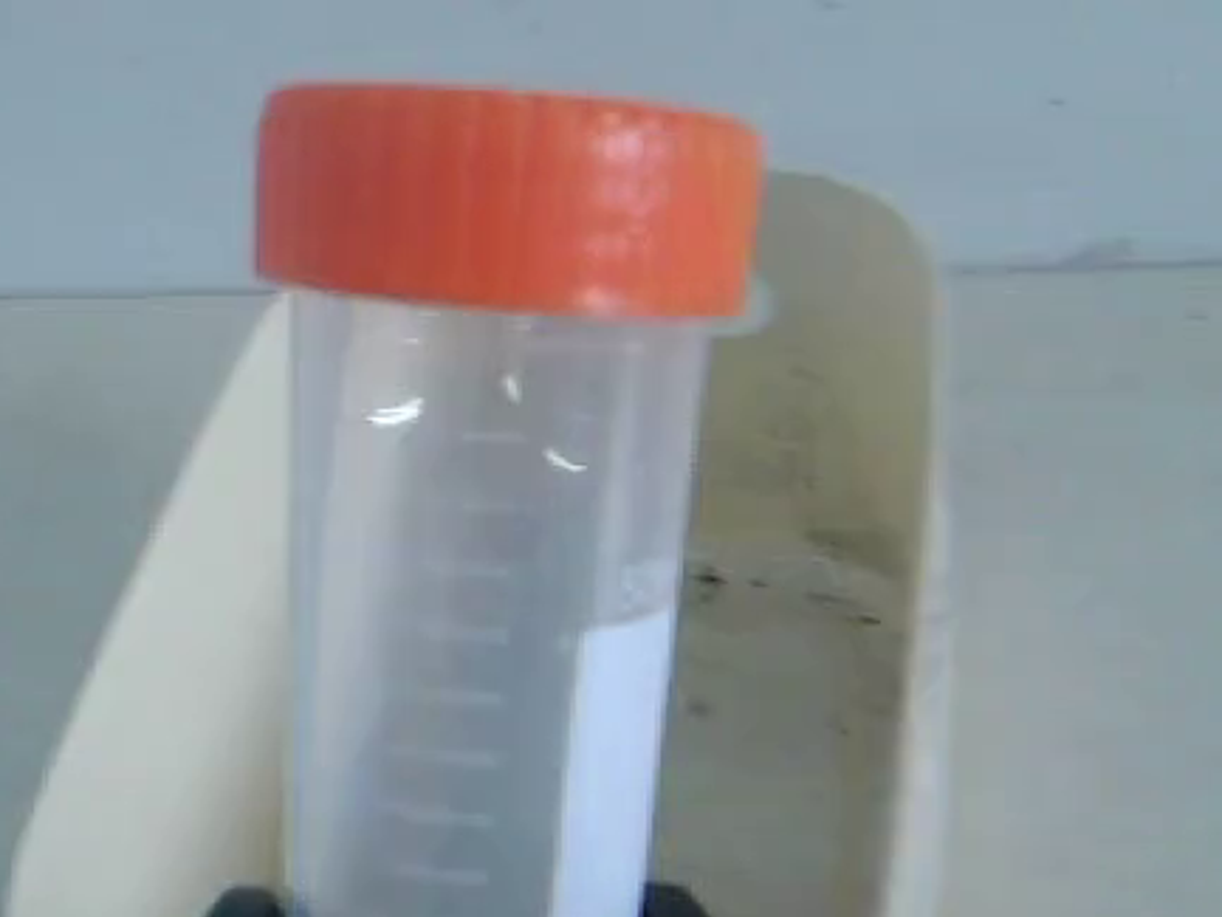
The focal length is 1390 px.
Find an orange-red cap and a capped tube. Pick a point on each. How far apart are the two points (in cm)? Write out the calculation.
Orange-red cap: at (512, 193), depth ≈ 8.2 cm
Capped tube: at (506, 650), depth ≈ 9.2 cm
Gap in the image plane ≈ 2.7 cm
Depth gap = 9.2 - 8.2 = 1.0 cm
Total distance = √(gap in the image plane² + depth gap²) = √(2.7² + 1.0²) = 2.9 cm
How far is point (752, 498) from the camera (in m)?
0.433
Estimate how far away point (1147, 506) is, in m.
0.416
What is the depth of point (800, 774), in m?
0.395
